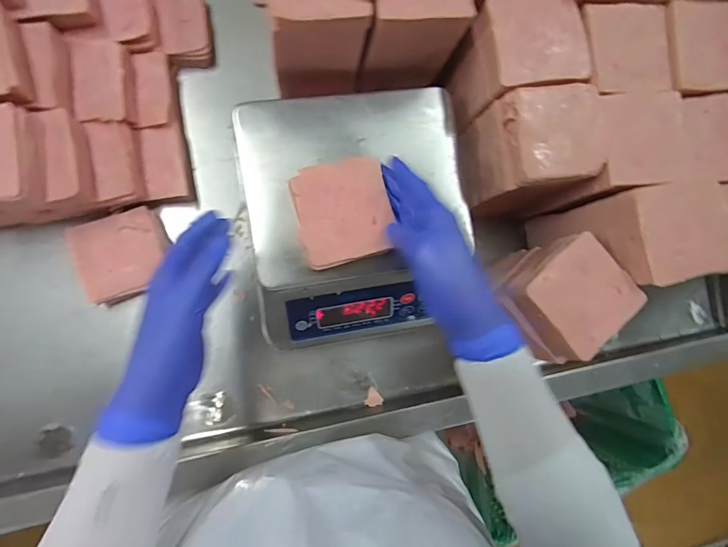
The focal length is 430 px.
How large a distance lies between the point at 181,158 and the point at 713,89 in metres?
0.567

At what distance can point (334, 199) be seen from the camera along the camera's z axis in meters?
0.396

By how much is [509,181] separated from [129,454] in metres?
0.397

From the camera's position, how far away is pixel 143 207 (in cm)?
49.0

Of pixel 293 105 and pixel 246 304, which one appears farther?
pixel 246 304

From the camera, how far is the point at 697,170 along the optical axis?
0.412m

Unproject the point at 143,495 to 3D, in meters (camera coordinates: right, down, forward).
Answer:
(-0.156, 0.157, 0.301)

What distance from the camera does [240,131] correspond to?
0.419 m

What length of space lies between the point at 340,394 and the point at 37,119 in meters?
0.435

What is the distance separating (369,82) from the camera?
1.616 ft

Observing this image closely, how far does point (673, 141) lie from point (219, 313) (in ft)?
1.710

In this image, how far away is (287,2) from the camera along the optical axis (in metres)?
0.370

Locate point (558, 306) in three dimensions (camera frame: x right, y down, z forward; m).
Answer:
(0.179, 0.031, 0.392)

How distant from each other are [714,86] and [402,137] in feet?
1.012

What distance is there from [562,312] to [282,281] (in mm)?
264

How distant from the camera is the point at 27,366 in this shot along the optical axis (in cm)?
48.9

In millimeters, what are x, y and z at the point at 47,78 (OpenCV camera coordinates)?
(-321, -198, 434)

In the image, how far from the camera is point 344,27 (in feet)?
1.278

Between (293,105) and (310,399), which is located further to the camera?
(310,399)

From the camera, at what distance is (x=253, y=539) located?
277mm

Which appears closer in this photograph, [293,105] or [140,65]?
[293,105]
